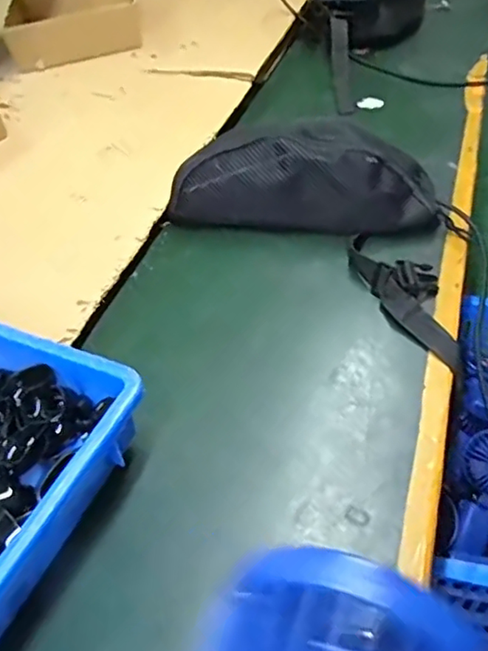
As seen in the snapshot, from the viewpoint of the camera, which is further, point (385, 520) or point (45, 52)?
point (45, 52)

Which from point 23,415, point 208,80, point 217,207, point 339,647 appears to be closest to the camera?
point 339,647

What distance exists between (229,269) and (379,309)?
16.2cm

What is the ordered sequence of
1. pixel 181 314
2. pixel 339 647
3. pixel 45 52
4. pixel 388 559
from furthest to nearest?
1. pixel 45 52
2. pixel 181 314
3. pixel 388 559
4. pixel 339 647

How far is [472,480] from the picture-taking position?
2.690ft

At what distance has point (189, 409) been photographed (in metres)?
0.48

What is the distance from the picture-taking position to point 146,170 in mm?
681

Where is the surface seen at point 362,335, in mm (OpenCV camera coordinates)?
(105, 9, 521)

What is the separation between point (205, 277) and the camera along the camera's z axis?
23.58 inches

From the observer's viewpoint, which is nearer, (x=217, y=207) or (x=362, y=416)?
(x=362, y=416)

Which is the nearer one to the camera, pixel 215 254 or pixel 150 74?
pixel 215 254

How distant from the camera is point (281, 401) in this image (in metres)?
0.48

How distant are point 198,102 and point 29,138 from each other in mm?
230

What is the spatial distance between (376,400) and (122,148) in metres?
0.45

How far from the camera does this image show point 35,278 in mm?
578

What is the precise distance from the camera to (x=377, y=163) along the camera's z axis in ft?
1.94

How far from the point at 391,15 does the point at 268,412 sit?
75.3cm

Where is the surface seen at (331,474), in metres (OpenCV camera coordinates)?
(0.065, 0.111, 0.439)

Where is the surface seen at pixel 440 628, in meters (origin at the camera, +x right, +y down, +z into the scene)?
(0.053, 0.082, 0.161)

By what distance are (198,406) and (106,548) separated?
12.9cm

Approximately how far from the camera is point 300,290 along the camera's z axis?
571 millimetres

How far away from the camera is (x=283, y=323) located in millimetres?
537

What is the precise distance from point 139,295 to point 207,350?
0.354 ft
